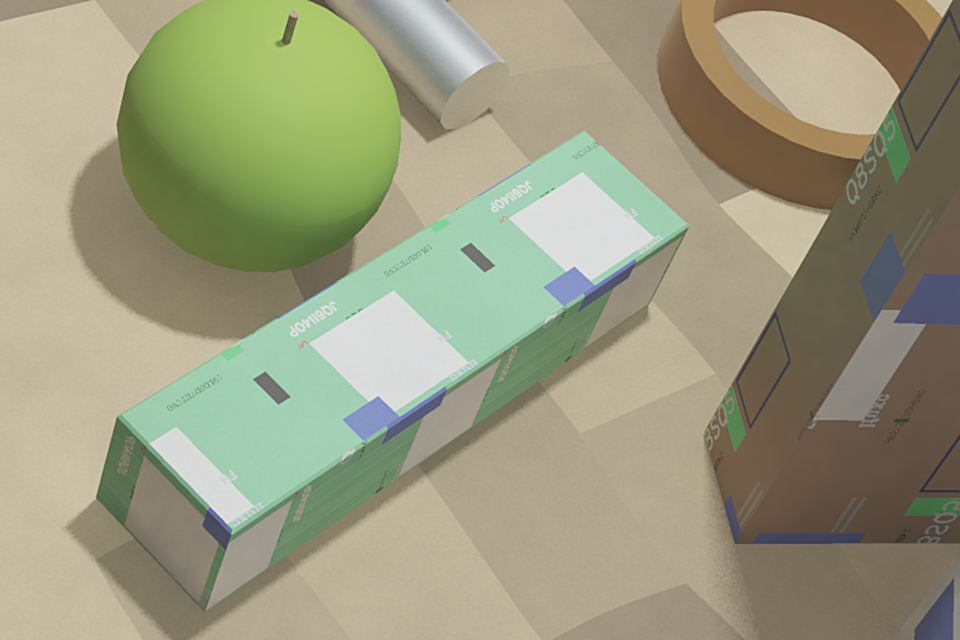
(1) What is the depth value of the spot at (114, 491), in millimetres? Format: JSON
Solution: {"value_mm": 615}
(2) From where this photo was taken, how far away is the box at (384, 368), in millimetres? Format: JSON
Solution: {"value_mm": 627}
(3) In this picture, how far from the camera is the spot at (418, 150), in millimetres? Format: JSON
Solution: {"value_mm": 730}
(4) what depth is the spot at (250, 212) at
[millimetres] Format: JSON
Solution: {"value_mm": 639}
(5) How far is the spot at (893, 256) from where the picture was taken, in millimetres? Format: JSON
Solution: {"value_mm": 586}
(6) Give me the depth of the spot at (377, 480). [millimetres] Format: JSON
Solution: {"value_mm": 640}
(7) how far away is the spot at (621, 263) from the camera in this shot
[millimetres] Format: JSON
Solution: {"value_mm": 672}
